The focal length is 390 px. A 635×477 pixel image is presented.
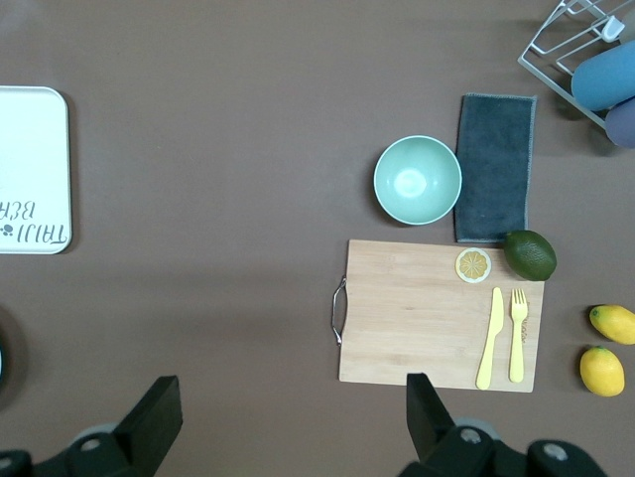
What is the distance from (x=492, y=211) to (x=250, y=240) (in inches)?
15.59

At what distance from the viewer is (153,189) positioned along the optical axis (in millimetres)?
619

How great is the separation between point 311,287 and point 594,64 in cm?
52.1

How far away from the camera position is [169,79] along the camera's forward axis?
60.8cm

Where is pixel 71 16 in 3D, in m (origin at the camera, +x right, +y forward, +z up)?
(-0.391, 0.600, 0.352)

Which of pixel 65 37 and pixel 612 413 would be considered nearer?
pixel 65 37

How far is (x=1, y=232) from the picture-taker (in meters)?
0.619

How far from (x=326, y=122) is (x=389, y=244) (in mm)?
220

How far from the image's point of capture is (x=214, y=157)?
617 millimetres

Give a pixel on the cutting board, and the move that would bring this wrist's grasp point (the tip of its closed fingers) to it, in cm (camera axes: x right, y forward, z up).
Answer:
(417, 308), offset (16.9, 46.0, -5.2)

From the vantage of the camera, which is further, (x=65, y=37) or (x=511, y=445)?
(x=511, y=445)

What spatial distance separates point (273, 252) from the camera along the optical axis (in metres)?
0.627

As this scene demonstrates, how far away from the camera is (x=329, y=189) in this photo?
0.621 m

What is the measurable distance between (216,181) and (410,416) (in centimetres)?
54.1

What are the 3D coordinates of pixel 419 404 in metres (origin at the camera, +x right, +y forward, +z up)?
(0.033, 0.128, -0.055)

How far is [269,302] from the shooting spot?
0.632 metres

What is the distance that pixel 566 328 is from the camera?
63.9cm
